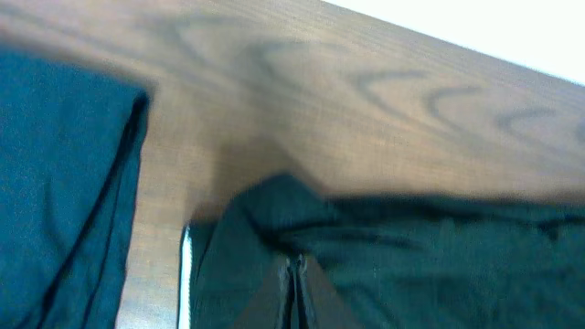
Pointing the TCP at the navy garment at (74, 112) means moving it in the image up.
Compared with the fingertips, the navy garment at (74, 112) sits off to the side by 6.0 in left.
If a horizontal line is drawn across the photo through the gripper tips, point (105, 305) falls below it.
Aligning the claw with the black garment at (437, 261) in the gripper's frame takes 5.5 in right and 5.5 in down.
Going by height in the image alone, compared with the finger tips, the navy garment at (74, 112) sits higher.
